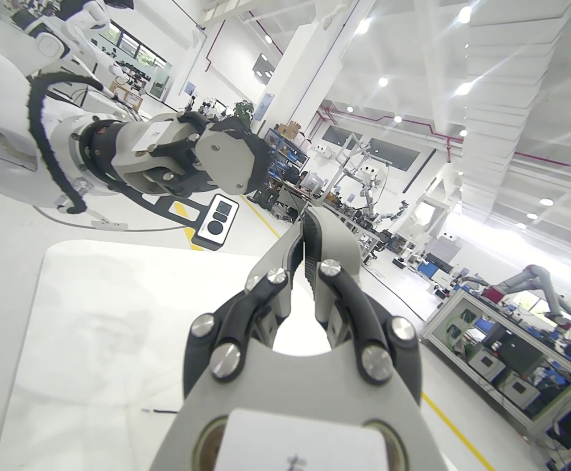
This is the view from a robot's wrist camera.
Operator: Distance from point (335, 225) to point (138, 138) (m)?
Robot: 0.186 m.
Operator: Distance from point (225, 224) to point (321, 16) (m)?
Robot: 6.512 m.
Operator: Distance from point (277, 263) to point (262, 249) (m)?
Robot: 2.511 m.
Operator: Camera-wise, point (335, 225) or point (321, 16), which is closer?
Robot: Point (335, 225).
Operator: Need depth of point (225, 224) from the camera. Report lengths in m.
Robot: 0.251 m.
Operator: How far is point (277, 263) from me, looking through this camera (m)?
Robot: 0.093 m.
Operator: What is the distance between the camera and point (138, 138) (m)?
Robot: 0.171 m.
